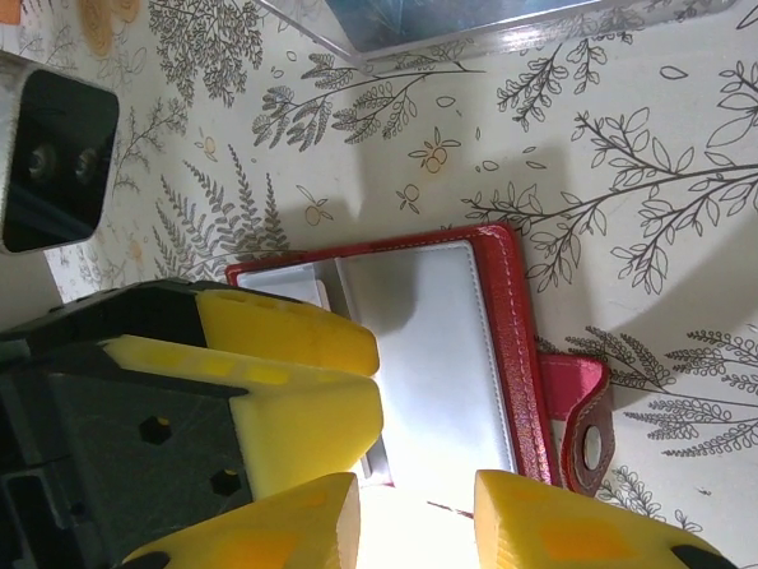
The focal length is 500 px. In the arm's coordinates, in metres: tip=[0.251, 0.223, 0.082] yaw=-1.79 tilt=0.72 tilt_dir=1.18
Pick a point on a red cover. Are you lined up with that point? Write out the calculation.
Red cover: pixel (493, 241)
Going straight down, the gripper lands at: (570, 370)
Offset right in the picture ≈ -0.023 m
Offset up in the picture ≈ 0.036 m
Picture right, in the arm's axes = (cos(yaw), sin(yaw)) = (cos(-1.79), sin(-1.79)) = (-0.217, -0.976)
Picture up, in the arm's axes = (-sin(yaw), cos(yaw)) = (0.976, -0.217)
Move = offset right · picture right + offset up · picture up = -0.023 · (-0.217, -0.976) + 0.036 · (0.976, -0.217) = (0.040, 0.015) m
Target = tip + move = (0.251, 0.223) + (0.040, 0.015) = (0.291, 0.238) m
Distance to move = √(0.040² + 0.015²) = 0.043 m
Lined up (within 0.02 m)? 0.043 ≥ 0.02, so no
